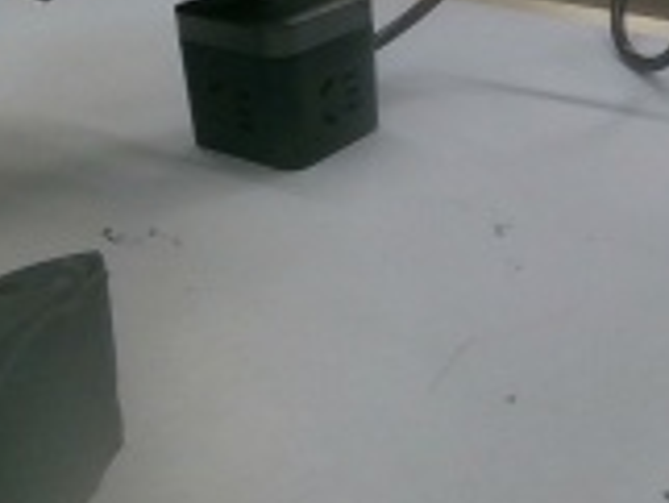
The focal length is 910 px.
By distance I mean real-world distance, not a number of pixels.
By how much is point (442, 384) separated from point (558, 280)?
6.0 cm

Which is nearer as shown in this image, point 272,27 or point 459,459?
point 459,459

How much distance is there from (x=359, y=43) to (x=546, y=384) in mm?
171

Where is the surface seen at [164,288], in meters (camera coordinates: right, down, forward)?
(-0.050, 0.011, 0.281)

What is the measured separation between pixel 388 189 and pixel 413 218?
0.024 m

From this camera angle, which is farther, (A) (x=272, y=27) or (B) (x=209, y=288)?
(A) (x=272, y=27)

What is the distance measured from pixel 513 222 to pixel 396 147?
2.97 inches

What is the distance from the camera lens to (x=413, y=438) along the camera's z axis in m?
0.214

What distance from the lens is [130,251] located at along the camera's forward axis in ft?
0.992

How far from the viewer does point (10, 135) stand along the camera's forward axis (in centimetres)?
39.6

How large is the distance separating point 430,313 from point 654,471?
0.269 ft

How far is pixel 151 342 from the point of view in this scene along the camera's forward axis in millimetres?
257

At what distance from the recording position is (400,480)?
203 mm

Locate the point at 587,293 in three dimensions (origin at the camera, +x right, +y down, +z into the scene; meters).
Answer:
(0.075, 0.012, 0.260)

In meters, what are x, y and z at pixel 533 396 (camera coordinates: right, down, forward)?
(0.050, 0.036, 0.223)

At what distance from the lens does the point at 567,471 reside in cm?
20.0

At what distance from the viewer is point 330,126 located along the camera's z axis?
0.349 m

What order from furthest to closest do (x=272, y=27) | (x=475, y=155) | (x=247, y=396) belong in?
(x=475, y=155) > (x=272, y=27) > (x=247, y=396)

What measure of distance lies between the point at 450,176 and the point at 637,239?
77mm

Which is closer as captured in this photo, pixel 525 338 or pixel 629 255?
pixel 525 338

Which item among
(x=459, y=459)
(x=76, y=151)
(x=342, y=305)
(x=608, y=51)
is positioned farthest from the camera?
(x=608, y=51)

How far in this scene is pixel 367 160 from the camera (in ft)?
1.147

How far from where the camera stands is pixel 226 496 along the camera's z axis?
0.672ft
